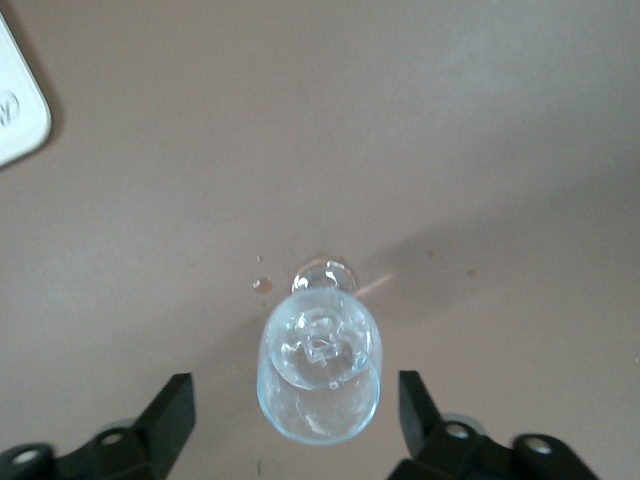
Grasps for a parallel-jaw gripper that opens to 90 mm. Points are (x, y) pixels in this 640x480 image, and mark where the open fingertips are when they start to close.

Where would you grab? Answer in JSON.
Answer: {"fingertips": [[242, 351], [399, 362]]}

